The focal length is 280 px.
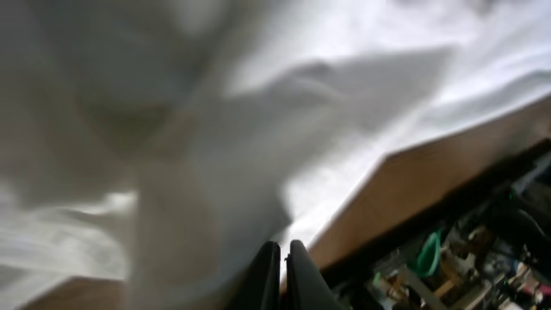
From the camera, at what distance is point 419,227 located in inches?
12.90

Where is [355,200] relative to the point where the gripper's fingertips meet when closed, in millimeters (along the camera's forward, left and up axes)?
(137, -66, -3)

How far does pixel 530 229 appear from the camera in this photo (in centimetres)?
34.7

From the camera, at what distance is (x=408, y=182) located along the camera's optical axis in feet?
0.880

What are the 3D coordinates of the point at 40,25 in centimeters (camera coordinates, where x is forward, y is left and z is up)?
(7.0, 6.0, 3.3)

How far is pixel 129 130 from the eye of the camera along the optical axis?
0.315 ft

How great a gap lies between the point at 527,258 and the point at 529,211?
0.194ft

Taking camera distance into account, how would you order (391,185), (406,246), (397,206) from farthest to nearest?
(406,246) → (397,206) → (391,185)

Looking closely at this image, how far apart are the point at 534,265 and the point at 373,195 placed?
27.2 cm

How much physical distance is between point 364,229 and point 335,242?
39 mm

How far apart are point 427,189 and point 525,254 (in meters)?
0.179

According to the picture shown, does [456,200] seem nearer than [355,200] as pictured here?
No

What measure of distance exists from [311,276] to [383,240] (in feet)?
0.911

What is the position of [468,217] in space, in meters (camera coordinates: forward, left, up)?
(0.354, -0.244, -0.079)

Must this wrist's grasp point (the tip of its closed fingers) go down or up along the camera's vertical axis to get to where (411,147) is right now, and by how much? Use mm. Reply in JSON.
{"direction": "up", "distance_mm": 40}

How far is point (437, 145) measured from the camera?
0.257 meters

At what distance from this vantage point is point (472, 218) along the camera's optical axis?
1.183ft

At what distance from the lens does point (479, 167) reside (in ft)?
1.175

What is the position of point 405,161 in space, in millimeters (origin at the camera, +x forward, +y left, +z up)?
(240, -110, -5)

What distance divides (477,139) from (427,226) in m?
0.113

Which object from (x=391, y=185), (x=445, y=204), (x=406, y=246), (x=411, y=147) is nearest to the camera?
(x=411, y=147)

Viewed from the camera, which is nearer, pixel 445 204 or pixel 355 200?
pixel 355 200

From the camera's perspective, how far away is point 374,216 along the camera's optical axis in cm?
27.2

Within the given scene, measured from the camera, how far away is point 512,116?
0.316 m

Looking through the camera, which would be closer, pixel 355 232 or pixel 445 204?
pixel 355 232

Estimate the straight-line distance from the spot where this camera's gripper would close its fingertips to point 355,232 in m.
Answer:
0.193
